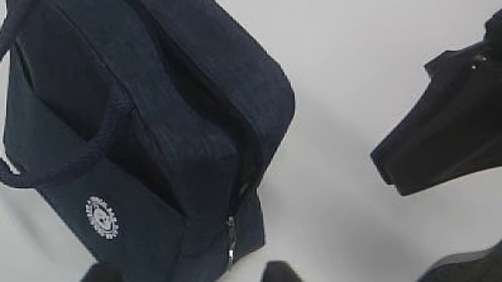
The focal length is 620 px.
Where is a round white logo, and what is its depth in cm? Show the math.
Location: (100, 214)
Edges: (91, 196), (112, 238)
Apparent size = sqrt((112 - 91)**2 + (238 - 196)**2) = 47 px
Real size ~ 3.4 cm
Depth = focal length * real size / apparent size = 620 * 3.4 / 47 = 44.9 cm
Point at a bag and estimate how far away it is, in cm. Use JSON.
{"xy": [151, 111], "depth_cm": 35.7}
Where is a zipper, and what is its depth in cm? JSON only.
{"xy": [191, 81], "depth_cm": 38.6}
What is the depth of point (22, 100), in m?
0.472
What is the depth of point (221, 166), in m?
0.370
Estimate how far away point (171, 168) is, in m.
0.354
